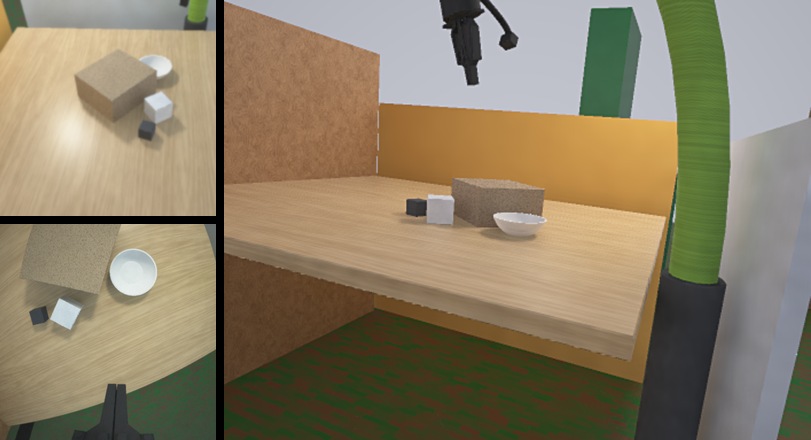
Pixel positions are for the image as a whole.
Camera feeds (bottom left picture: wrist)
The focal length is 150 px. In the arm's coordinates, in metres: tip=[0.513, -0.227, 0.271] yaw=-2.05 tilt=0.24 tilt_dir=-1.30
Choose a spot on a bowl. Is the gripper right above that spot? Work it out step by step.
Bowl: at (133, 272)
Going straight down, the gripper lands at: (106, 309)
Gap right in the image ≈ 0.071 m
Gap up in the image ≈ 0.097 m
Image right, in the arm's axes = (cos(yaw), sin(yaw)) = (cos(-2.05), sin(-2.05)) = (-0.461, -0.887)
Image up, in the arm's axes = (-sin(yaw), cos(yaw)) = (0.887, -0.461)
Move = gap right × image right + gap up × image up = 0.071 × (-0.461, -0.887) + 0.097 × (0.887, -0.461) = (0.053, -0.108) m
Target = tip + move = (0.513, -0.227) + (0.053, -0.108) = (0.566, -0.335) m
Distance to move = √(0.053² + (-0.108)²) = 0.120 m
Lined up (within 0.02 m)? 0.120 ≥ 0.02, so no
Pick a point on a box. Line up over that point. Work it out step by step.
Box: at (69, 255)
Going straight down, the gripper lands at: (106, 309)
Gap right in the image ≈ -0.070 m
Gap up in the image ≈ 0.134 m
Image right, in the arm's axes = (cos(yaw), sin(yaw)) = (cos(-2.05), sin(-2.05)) = (-0.461, -0.887)
Image up, in the arm's axes = (-sin(yaw), cos(yaw)) = (0.887, -0.461)
Move = gap right × image right + gap up × image up = -0.070 × (-0.461, -0.887) + 0.134 × (0.887, -0.461) = (0.151, 0.000) m
Target = tip + move = (0.513, -0.227) + (0.151, 0.000) = (0.664, -0.227) m
Distance to move = √(0.151² + 0.000²) = 0.151 m
Already lined up (within 0.02 m)? 0.151 ≥ 0.02, so no
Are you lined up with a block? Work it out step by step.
Block: at (66, 312)
Going straight down, the gripper lands at: (106, 309)
Gap right in the image ≈ -0.092 m
Gap up in the image ≈ 0.014 m (measured in the arm's xy plane; from this camera angle, the point appears below the landing spot)
Image right, in the arm's axes = (cos(yaw), sin(yaw)) = (cos(-2.05), sin(-2.05)) = (-0.461, -0.887)
Image up, in the arm's axes = (-sin(yaw), cos(yaw)) = (0.887, -0.461)
Move = gap right × image right + gap up × image up = -0.092 × (-0.461, -0.887) + 0.014 × (0.887, -0.461) = (0.055, 0.075) m
Target = tip + move = (0.513, -0.227) + (0.055, 0.075) = (0.568, -0.152) m
Distance to move = √(0.055² + 0.075²) = 0.093 m
Lined up (within 0.02 m)? 0.093 ≥ 0.02, so no
